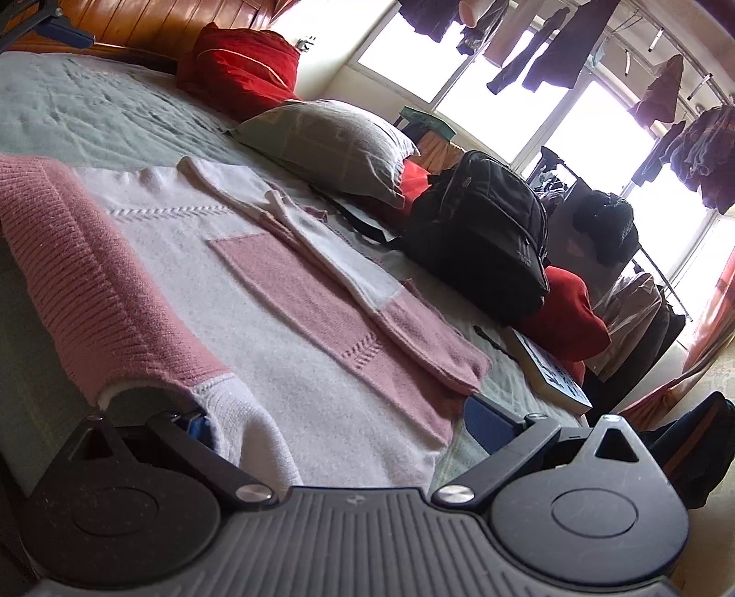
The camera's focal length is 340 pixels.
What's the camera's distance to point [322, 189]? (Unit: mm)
740 millimetres
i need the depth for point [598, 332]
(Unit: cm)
78.9 centimetres
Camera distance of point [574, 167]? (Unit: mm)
2044 millimetres
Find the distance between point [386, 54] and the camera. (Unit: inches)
85.6 inches
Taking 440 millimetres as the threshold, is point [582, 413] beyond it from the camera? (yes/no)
yes
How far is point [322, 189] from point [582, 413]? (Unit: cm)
81.7 centimetres
